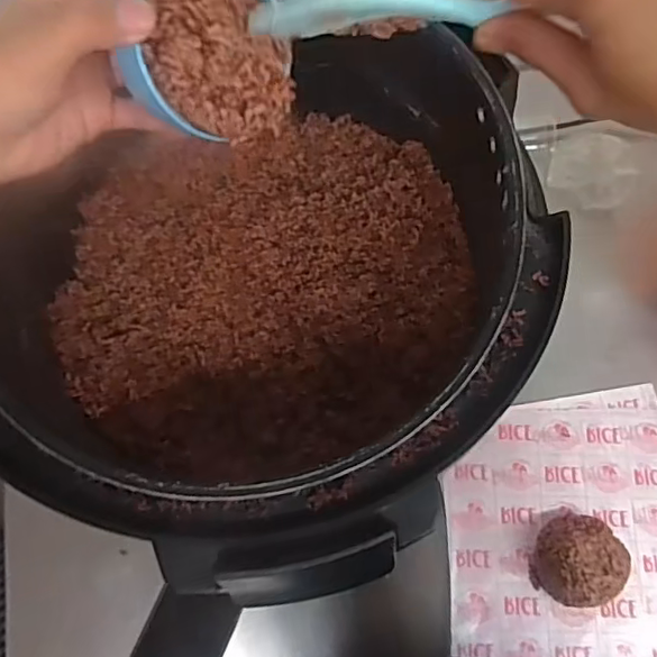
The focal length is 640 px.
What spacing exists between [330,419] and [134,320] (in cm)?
19.7

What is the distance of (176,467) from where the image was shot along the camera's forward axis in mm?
473

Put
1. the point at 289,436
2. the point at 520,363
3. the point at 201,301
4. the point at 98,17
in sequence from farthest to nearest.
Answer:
the point at 201,301 → the point at 289,436 → the point at 520,363 → the point at 98,17

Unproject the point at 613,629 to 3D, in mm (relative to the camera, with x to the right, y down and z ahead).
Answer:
(276, 292, 594)

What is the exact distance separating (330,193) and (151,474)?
293mm

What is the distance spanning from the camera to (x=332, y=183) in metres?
0.597

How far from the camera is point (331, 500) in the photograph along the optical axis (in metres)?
0.361

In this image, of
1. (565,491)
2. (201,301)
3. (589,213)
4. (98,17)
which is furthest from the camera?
(589,213)

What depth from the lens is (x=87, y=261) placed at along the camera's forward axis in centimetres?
57.6

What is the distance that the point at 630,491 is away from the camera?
0.637 metres

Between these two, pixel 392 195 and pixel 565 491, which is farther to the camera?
pixel 565 491

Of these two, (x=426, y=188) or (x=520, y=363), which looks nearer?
(x=520, y=363)

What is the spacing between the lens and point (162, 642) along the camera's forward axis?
1.907ft

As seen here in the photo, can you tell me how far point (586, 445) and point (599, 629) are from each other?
179 millimetres

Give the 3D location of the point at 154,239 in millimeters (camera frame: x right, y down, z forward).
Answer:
(-154, -79, 587)

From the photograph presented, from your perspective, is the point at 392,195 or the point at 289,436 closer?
the point at 289,436

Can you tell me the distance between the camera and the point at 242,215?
0.590 meters

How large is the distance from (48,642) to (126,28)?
1.834 ft

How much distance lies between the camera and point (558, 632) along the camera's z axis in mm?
593

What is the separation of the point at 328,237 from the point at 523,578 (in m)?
0.382

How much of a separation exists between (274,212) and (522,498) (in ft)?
1.236

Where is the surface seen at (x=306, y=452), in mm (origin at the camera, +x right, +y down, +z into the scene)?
(-16, 92, 478)

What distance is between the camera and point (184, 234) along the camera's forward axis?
1.916 ft
